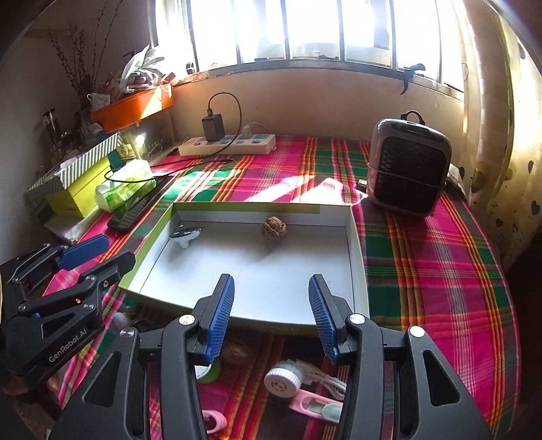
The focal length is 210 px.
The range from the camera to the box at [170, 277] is 22.1cm.
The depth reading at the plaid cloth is 18.7cm.
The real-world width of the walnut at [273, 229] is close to 2.6cm.
